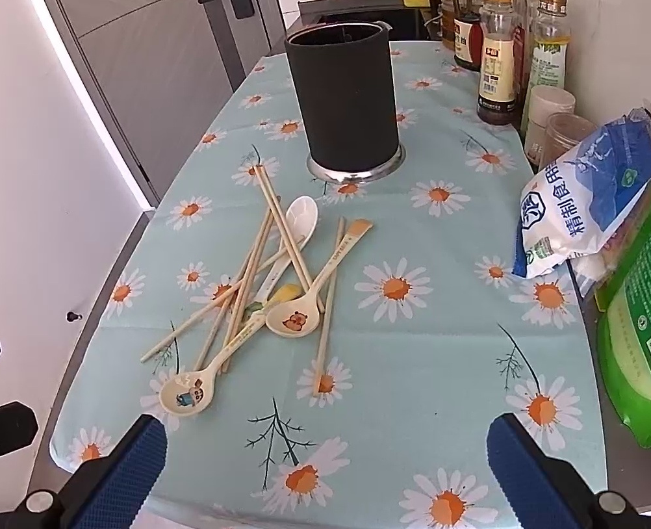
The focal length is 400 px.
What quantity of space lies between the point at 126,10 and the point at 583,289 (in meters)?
1.672

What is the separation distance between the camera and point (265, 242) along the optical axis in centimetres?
40.8

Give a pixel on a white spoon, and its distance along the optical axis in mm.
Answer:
(298, 220), 393 mm

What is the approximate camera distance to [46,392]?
4.235ft

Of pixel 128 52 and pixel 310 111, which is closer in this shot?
pixel 310 111

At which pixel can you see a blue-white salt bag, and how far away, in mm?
(583, 204), 292 mm

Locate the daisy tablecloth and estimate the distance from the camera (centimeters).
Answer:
[427, 334], 30.5 centimeters

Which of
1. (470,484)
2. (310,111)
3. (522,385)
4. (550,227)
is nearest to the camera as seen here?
(470,484)

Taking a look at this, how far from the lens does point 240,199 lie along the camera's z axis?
468 millimetres

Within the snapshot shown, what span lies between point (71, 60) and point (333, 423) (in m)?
1.829

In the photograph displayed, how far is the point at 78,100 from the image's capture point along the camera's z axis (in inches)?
56.52

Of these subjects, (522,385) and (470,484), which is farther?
(522,385)

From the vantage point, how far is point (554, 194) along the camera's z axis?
1.033 feet

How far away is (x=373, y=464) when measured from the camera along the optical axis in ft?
0.799

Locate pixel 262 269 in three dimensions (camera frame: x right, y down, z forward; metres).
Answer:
(-0.060, 0.004, 0.377)

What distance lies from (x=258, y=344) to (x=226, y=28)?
1357 mm

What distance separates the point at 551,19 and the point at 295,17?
1.107m

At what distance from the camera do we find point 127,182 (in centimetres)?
183.8

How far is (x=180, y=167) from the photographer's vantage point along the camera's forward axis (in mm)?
1781

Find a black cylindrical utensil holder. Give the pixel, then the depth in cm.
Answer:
[344,100], 38.2 cm

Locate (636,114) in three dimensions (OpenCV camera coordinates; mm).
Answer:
(265, -140, 248)
